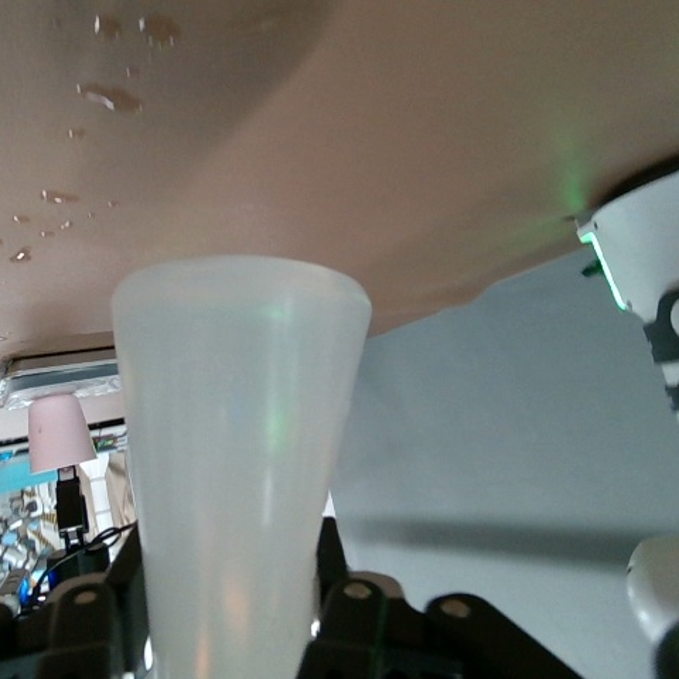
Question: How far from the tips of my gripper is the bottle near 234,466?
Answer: 0.047 metres

